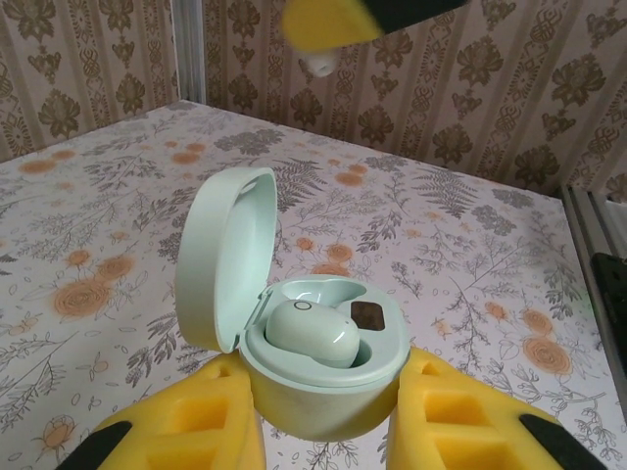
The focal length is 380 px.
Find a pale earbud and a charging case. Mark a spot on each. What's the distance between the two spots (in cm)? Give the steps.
Pale earbud: pixel (304, 327), depth ≈ 8.0 cm
Charging case: pixel (316, 401), depth ≈ 7.3 cm
Offset across the image ≈ 1.3 cm
Depth offset = 8.0 - 7.3 = 0.7 cm
Total distance = sqrt(offset across the image^2 + depth offset^2) = sqrt(1.3^2 + 0.7^2) = 1.5 cm
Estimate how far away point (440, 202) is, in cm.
53.2
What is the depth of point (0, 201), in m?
0.415
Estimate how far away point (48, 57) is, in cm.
53.2
